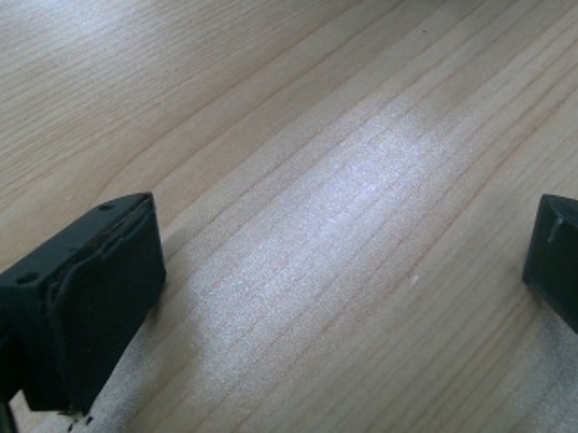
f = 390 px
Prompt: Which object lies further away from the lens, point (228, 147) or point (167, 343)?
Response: Point (228, 147)

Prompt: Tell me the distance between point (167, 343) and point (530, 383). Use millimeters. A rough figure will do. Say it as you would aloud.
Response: Eighty-five millimetres

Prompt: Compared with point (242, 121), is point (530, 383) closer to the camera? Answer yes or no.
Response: Yes

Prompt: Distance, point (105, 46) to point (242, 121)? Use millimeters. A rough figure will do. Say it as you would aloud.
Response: Fifty-six millimetres

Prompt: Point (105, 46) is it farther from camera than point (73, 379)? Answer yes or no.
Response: Yes

